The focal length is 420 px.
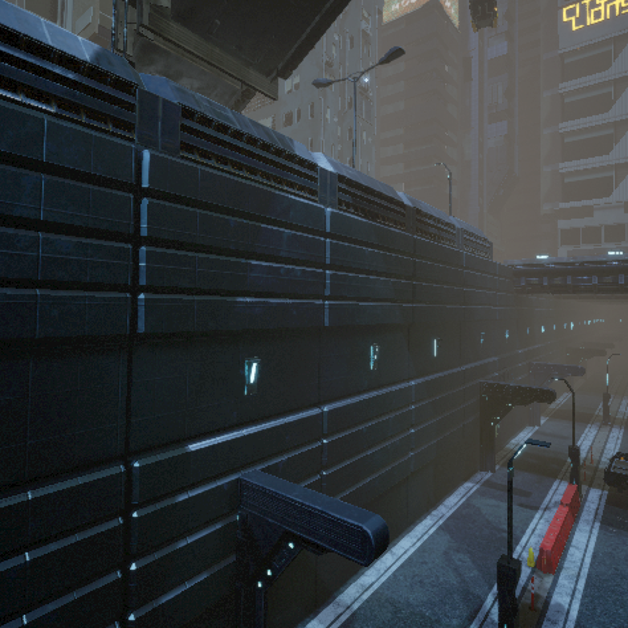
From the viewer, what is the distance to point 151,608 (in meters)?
8.43

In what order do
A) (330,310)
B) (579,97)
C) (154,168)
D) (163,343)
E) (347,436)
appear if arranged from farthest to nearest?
(579,97)
(347,436)
(330,310)
(163,343)
(154,168)

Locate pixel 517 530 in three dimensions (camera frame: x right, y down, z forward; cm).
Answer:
(821, 871, 1795)

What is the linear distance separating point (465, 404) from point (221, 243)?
1755 cm

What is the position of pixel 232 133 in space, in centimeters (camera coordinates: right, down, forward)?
(-203, -450, 1021)

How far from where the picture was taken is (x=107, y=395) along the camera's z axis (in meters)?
7.76

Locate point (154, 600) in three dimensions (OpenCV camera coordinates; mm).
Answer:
(-3142, 5587, 8543)

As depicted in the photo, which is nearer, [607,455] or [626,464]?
[626,464]

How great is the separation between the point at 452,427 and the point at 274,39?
1857 centimetres

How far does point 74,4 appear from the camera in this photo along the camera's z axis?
2439cm

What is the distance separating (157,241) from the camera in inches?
325

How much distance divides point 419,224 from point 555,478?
1584cm

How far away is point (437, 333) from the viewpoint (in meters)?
19.9

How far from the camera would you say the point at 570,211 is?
211 feet

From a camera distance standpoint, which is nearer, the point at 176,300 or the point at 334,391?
the point at 176,300

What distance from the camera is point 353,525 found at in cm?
809

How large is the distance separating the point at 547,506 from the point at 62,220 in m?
22.4

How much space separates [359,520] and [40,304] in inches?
265

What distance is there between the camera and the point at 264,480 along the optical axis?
32.3ft

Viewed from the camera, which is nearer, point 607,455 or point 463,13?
point 607,455

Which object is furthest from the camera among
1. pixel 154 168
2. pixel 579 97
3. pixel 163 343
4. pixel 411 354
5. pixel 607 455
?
pixel 579 97

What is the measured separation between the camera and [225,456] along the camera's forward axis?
9765 mm

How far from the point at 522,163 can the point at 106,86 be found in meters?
86.7
